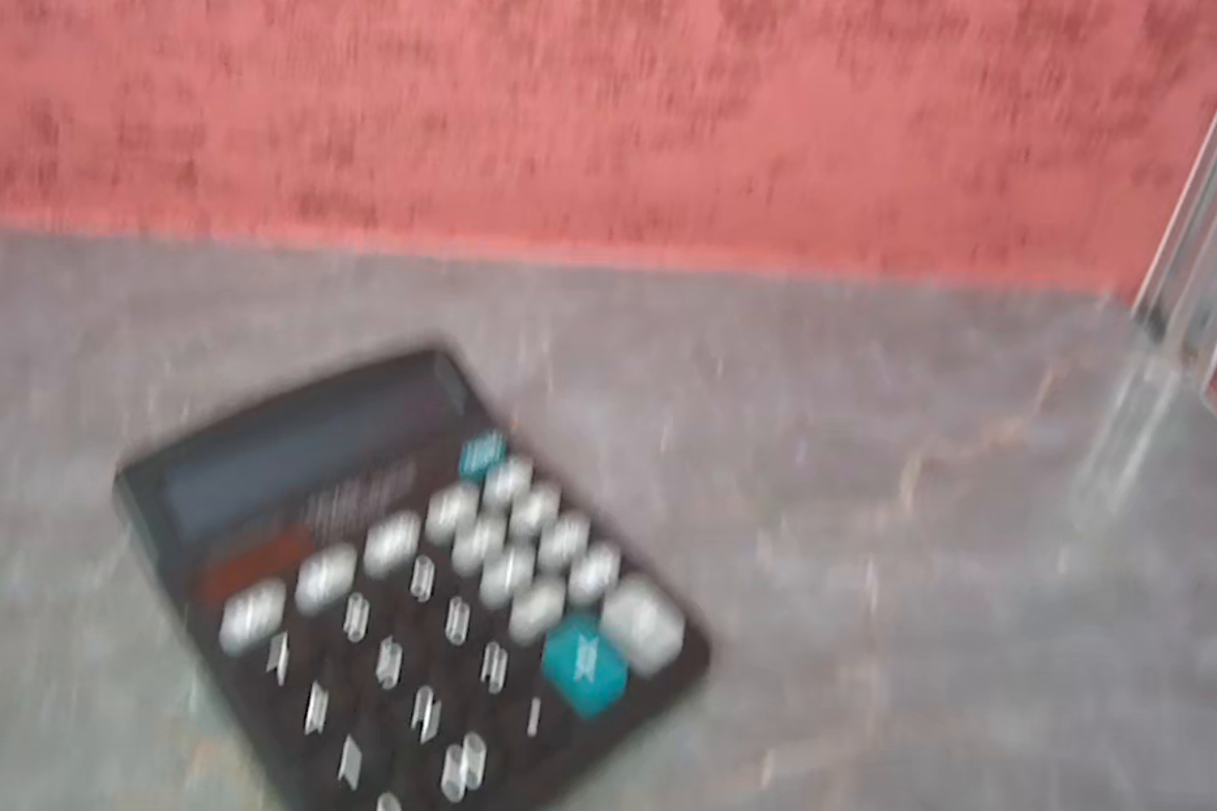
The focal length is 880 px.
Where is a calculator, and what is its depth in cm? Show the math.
Position in the image: (411, 612)
Endpoints: (229, 714), (564, 482)
Size in pixels = √((564 - 229)² + (714 - 482)²) = 407 px
Actual size ≈ 11.7 cm
Distance = focal length · actual size / size in pixels = 880 · 11.7 / 407 = 25.3 cm
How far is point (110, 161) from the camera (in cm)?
49.1
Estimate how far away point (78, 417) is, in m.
0.357
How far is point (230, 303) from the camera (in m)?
0.429
